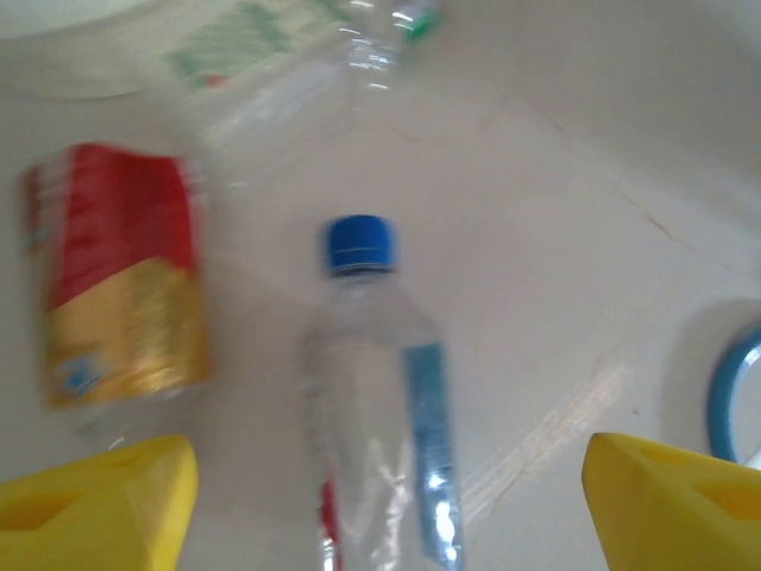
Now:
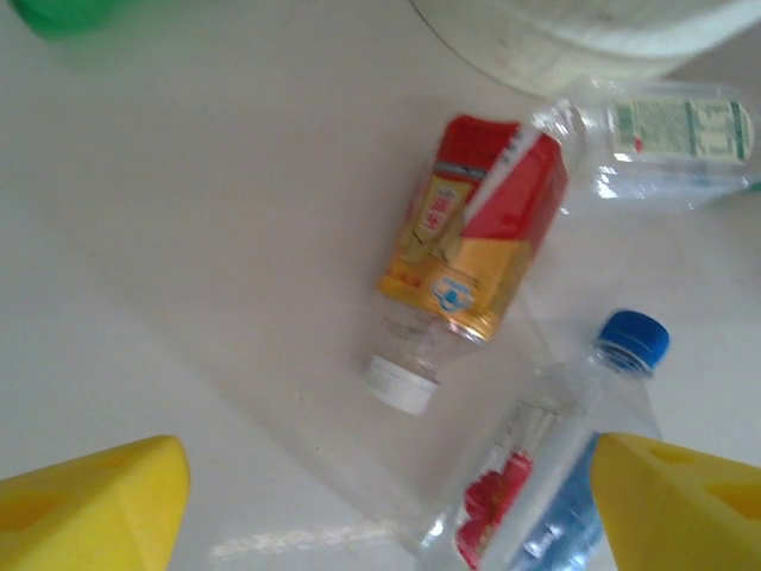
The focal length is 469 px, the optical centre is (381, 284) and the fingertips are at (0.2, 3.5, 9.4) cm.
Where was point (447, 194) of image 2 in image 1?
[41, 268]
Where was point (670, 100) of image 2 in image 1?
[222, 12]
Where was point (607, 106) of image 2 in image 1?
[154, 65]
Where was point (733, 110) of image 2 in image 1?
out of view
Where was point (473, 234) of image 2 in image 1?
[64, 299]
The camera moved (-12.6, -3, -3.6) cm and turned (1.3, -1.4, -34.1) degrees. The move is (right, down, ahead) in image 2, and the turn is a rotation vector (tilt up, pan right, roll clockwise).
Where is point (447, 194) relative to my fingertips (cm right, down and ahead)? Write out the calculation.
In image 1: (41, 268)
Lens distortion: small
Corrected for the turn = (41, 268) rotated by (-1.3, 1.4, 34.1) degrees = (122, 98)
Parallax in x = 122 - 447 = -325 px
Pixels from centre = 122 - 381 = -259 px
Depth = (focal length * move right - pixels from centre * move ahead) / parallax = (469 * (-12.6) - (-259) * (-3.6)) / (-325) = (-5909.4 - 932.4) / (-325) = -6841.8 / (-325) = 21.1 cm
Right of the camera = (x - centre x) * depth / focal length = (447 - 381) * 21.1 / 469 = 3.0 cm
Down from the camera = (y - centre y) * depth / focal length = (194 - 284) * 21.1 / 469 = -4.0 cm
Offset = (right, down, depth) - fingertips = (3.0, -4.0, 21.1) - (0.2, 3.5, 9.4) = (2.8, -7.5, 11.7) cm
Between the fingers? no
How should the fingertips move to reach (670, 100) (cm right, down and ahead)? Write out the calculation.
In image 1: (222, 12)
Lens distortion: small
Corrected for the turn = (222, 12) rotated by (-1.3, 1.4, 34.1) degrees = (409, -12)
Parallax in x = 409 - 670 = -261 px
Pixels from centre = 409 - 381 = 28 px
Depth = (focal length * move right - pixels from centre * move ahead) / parallax = (469 * (-12.6) - 28 * (-3.6)) / (-261) = (-5909.4 - (-100.8)) / (-261) = -5808.6 / (-261) = 22.3 cm
Right of the camera ≈ 13.9 cm
Down from the camera ≈ -8.9 cm
Offset = (right, down, depth) - fingertips = (13.9, -8.9, 22.3) - (0.2, 3.5, 9.4) = (13.7, -12.4, 12.9) cm
Between the fingers? no
